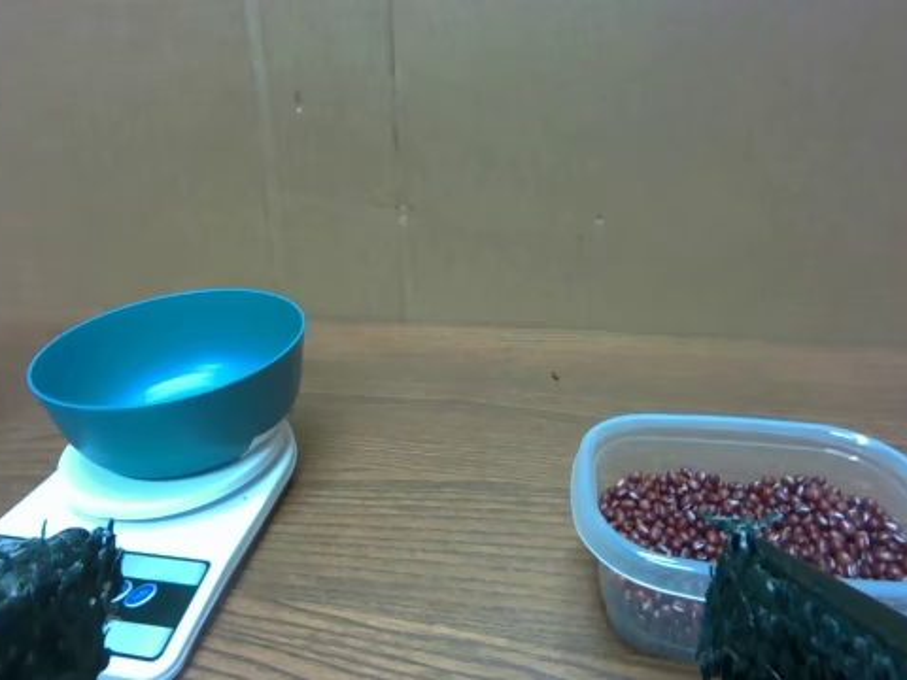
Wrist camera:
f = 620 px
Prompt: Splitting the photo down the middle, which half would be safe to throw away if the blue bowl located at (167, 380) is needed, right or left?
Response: right

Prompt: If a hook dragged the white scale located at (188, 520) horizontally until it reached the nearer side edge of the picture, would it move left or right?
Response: left

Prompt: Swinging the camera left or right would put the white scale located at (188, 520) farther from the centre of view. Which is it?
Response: right

